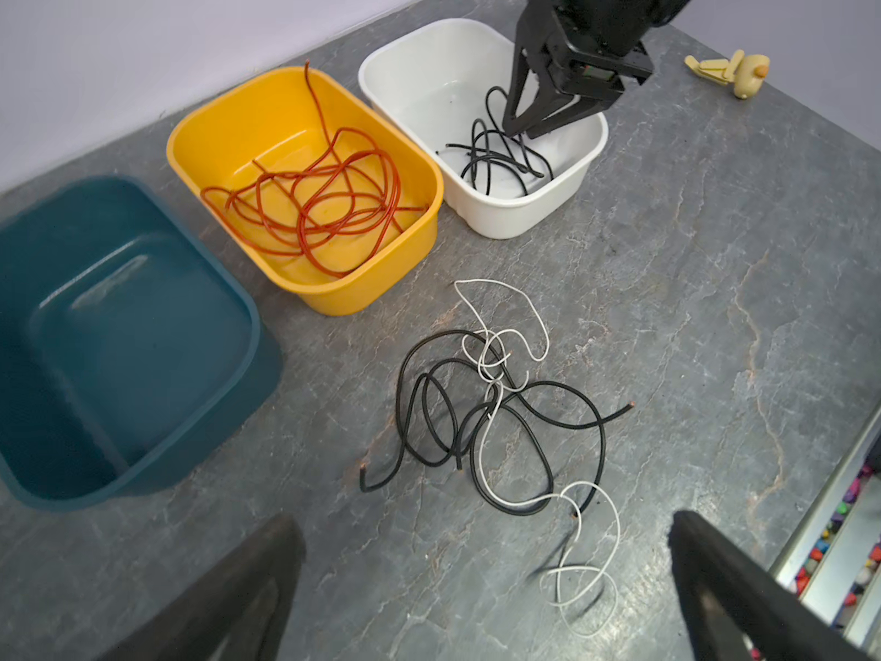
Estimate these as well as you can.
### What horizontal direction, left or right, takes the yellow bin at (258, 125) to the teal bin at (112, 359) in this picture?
left

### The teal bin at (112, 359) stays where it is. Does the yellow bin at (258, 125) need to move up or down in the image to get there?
down

